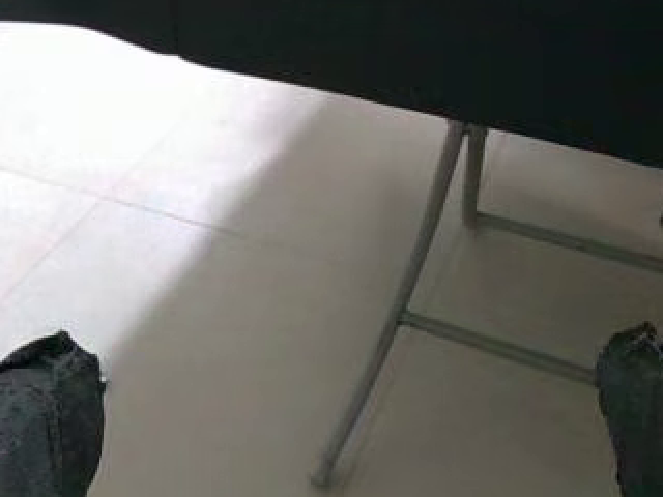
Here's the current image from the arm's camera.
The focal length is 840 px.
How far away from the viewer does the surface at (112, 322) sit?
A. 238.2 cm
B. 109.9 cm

B

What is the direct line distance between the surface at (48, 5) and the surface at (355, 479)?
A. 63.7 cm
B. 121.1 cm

A

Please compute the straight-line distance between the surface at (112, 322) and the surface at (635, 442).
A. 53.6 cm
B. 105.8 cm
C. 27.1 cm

B

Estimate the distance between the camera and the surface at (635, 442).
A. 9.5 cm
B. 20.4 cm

A

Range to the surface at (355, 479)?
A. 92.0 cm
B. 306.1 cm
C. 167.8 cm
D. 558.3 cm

A

